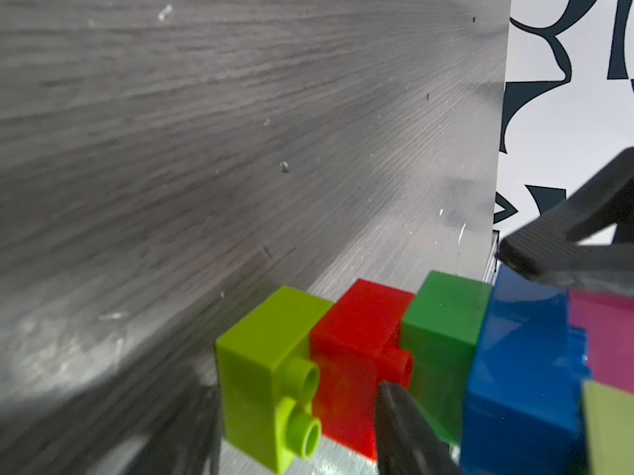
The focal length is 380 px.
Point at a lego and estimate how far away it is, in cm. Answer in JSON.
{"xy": [358, 355], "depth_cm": 9.2}
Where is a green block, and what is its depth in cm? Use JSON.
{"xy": [263, 353], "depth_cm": 9.1}
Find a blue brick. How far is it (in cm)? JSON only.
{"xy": [522, 445], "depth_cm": 7.6}
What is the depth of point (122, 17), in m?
0.067
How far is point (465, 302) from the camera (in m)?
0.104
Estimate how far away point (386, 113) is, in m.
0.178
